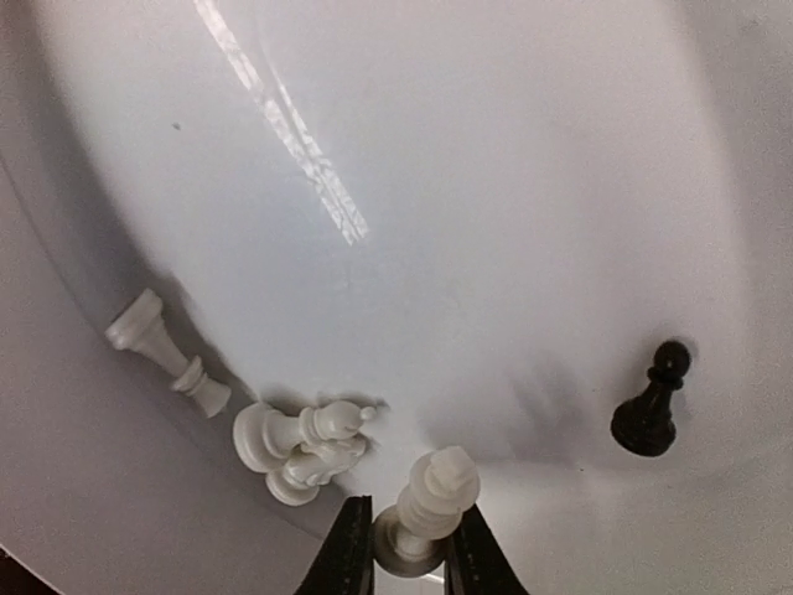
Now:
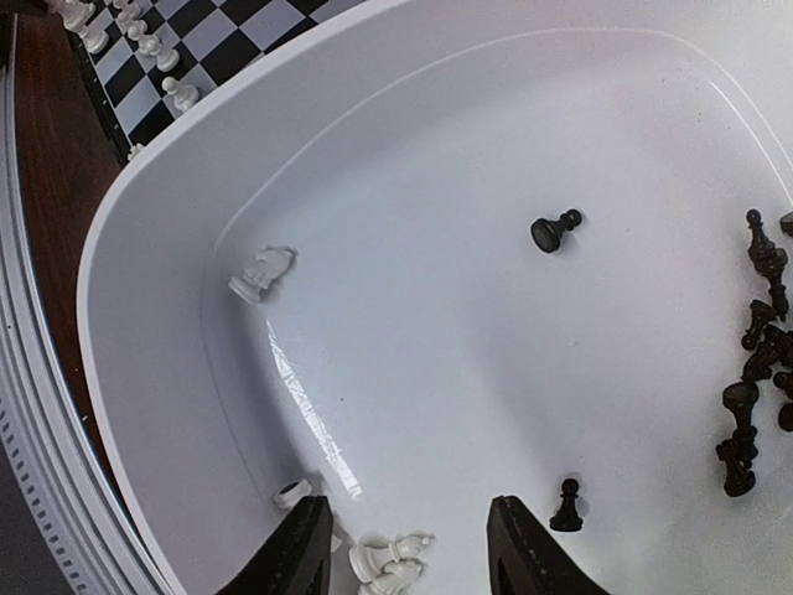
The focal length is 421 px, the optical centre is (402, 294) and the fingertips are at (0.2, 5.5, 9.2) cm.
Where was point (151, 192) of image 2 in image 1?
out of view
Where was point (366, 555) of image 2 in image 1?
[259, 431]
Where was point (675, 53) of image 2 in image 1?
out of view
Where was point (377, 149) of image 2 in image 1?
out of view
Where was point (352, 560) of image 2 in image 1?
[236, 438]
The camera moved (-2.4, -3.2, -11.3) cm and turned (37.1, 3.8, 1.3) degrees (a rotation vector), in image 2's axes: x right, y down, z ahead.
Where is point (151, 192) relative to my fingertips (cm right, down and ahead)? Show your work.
Same point in image 1: out of view, so can't triangulate
Depth ≈ 14.1 cm
Right of the camera ≈ -9.8 cm
Down from the camera ≈ -4.0 cm
From the fingertips = (right, down, depth) − fingertips = (-9.8, -4.0, 14.1) − (0.2, 5.5, 9.2) = (-10.0, -9.5, 4.9) cm
Between the fingers? no
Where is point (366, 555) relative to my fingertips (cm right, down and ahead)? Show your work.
Same point in image 1: (259, 431)
Lens distortion: too large to triangulate
Depth ≈ 17.2 cm
Right of the camera ≈ -1.7 cm
Down from the camera ≈ 12.3 cm
From the fingertips = (right, down, depth) − fingertips = (-1.7, 12.3, 17.2) − (0.2, 5.5, 9.2) = (-1.9, 6.8, 8.0) cm
Between the fingers? no
